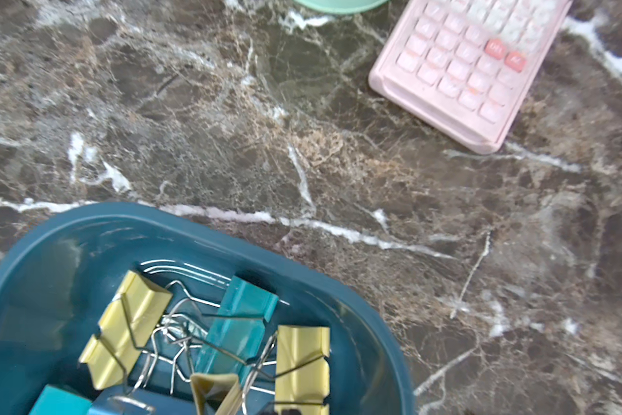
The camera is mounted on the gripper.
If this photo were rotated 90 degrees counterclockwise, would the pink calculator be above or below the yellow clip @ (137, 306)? above
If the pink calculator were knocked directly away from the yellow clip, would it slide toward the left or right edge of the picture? right
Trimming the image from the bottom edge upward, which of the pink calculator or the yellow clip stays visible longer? the pink calculator
